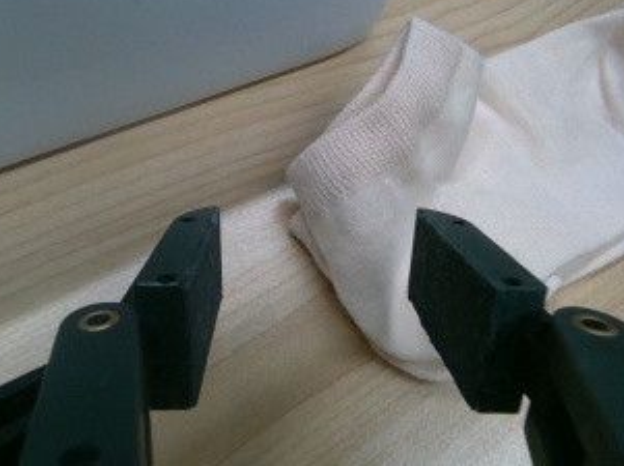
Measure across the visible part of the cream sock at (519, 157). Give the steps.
True span ≈ 9.2 cm
Endpoints: (437, 29), (592, 270)
Span in the image = √((592 − 437)² + (270 − 29)²) = 287 px
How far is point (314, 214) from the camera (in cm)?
12.5
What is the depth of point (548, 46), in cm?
17.7
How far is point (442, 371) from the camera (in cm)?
11.9
